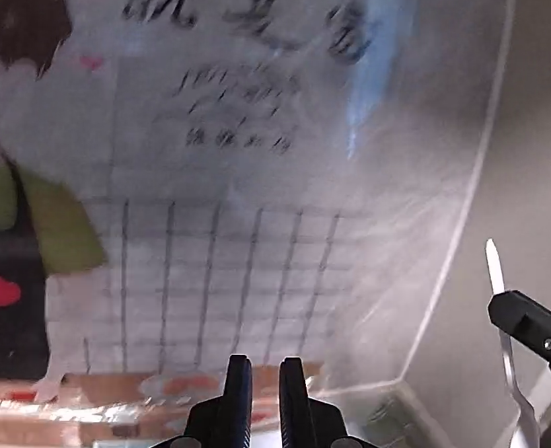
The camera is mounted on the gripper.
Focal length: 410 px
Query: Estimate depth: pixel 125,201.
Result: Roughly 33.3 cm.
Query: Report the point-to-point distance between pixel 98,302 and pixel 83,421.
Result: Close to 16.4 cm.
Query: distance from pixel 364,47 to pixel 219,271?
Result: About 25.6 cm, straight-line.
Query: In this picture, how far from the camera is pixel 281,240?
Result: About 40.0 cm from the camera.
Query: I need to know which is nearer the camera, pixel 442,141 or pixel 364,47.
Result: Closer: pixel 364,47
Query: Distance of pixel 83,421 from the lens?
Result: Maybe 39.2 cm.
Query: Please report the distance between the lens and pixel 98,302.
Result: 35.8 cm or so.
